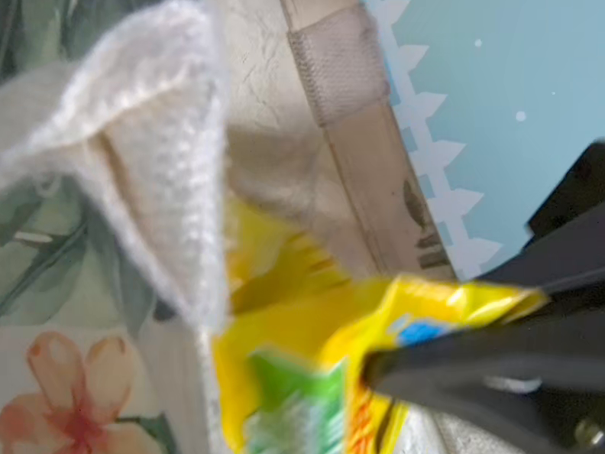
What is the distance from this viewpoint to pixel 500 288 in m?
0.134

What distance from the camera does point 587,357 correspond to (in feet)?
0.406

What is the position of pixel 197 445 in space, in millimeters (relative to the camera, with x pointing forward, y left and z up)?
(68, 14, -27)

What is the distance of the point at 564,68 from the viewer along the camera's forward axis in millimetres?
588

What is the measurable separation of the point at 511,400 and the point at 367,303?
5.4cm

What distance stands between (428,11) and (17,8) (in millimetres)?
620

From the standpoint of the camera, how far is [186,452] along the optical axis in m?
0.069

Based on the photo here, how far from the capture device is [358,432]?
13.2 cm

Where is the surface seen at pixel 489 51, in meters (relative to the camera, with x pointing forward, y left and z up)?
(0.616, -0.210, 0.191)

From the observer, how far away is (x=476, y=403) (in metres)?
0.140

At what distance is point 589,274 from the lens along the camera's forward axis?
0.138 metres

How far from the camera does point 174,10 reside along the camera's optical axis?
6.4 centimetres

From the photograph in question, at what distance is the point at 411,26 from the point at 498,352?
59.1 cm

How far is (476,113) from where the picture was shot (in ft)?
2.084

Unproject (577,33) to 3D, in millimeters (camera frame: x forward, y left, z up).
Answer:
(577, -285, 194)
